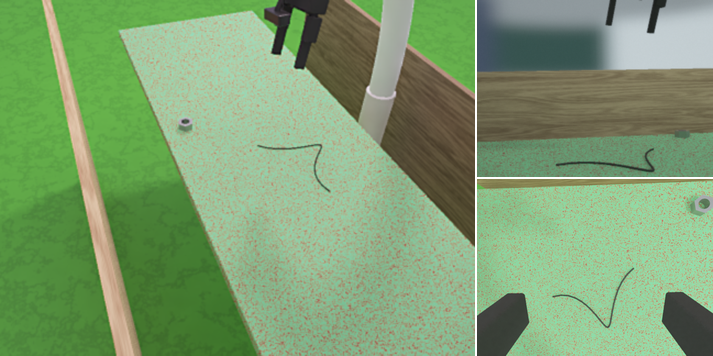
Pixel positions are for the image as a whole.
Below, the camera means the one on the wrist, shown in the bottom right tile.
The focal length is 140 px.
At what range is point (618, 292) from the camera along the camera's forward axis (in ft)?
1.208

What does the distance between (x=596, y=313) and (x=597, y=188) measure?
0.349 metres

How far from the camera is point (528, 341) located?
411 millimetres

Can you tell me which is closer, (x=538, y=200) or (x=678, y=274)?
(x=678, y=274)

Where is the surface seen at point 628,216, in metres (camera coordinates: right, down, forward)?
(0.090, -0.139, 0.365)

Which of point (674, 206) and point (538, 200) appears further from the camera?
point (538, 200)

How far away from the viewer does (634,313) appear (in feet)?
1.183

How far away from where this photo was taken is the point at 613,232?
0.372 m

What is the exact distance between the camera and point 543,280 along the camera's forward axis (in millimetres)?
404

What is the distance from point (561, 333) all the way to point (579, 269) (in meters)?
0.195

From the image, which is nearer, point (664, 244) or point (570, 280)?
point (664, 244)

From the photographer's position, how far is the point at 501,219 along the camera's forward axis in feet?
1.409

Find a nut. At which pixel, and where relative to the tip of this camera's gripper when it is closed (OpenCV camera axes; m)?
(706,203), offset (0.269, -0.180, 0.237)

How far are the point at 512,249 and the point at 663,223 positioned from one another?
17.48 inches

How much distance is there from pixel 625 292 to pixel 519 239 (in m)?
0.356

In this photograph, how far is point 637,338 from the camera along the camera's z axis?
35.9 centimetres

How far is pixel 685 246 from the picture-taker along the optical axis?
1.121ft

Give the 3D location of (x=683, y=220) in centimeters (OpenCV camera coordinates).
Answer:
(22.5, -12.0, 34.3)
